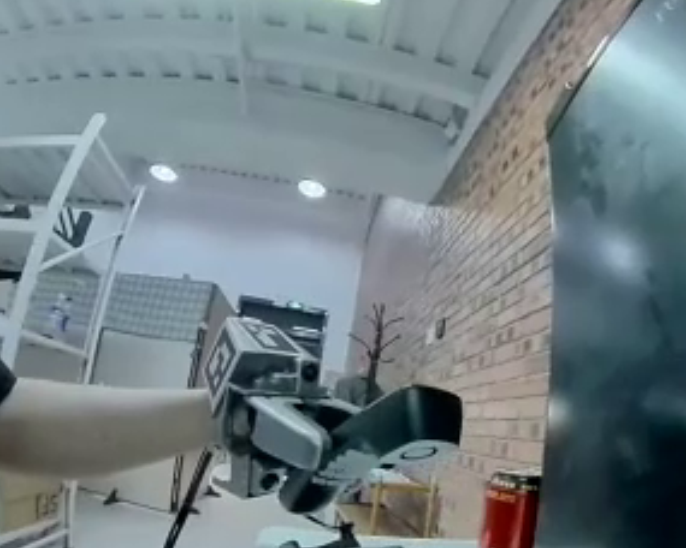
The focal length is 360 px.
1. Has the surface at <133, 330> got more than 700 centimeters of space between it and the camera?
nope
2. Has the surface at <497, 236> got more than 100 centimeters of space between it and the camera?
yep
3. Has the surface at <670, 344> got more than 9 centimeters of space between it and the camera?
yep
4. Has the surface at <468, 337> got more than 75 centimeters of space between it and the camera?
yep
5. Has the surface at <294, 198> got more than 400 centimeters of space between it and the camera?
yep
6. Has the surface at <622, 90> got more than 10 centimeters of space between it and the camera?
yep
